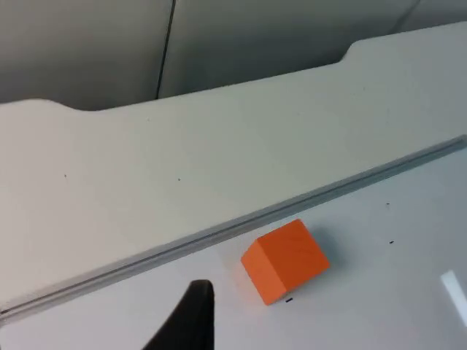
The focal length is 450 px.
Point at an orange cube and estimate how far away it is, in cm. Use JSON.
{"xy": [284, 261], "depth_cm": 37.7}
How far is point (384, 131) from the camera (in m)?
0.574
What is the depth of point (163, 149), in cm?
47.7
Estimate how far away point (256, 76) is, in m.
0.651
